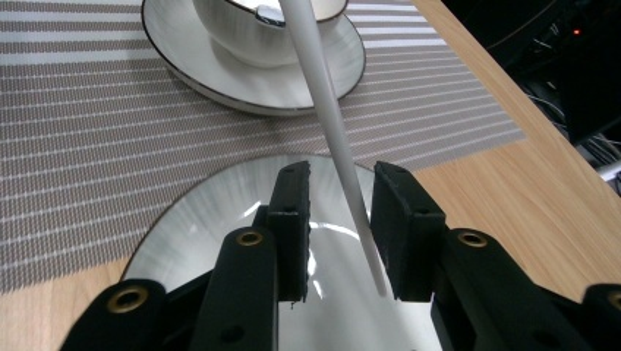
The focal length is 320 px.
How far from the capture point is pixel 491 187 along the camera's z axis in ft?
0.933

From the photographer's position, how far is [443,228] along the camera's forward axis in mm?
74

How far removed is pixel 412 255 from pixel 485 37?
56.75 inches

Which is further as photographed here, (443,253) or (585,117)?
(585,117)

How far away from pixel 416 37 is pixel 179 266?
37.2 cm

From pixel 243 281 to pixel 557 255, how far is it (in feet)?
1.000

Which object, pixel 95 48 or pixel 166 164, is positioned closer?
pixel 166 164

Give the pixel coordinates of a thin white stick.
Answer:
(322, 95)

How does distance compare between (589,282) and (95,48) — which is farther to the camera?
(589,282)

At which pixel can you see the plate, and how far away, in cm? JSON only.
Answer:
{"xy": [205, 220], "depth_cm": 16.3}

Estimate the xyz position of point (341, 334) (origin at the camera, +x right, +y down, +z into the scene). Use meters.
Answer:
(0.017, 0.087, 0.173)

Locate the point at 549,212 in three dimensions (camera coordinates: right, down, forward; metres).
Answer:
(0.220, 0.035, 0.290)

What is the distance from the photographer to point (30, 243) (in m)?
0.160

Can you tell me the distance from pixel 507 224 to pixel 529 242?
0.022m

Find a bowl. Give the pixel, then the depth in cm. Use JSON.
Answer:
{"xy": [251, 29], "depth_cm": 20.3}

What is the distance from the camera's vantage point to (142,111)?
0.220m

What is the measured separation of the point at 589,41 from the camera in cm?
146.5

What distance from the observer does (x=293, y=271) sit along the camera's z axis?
7.9 cm

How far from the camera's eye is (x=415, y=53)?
0.366 meters

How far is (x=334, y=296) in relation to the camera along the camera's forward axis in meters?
0.182
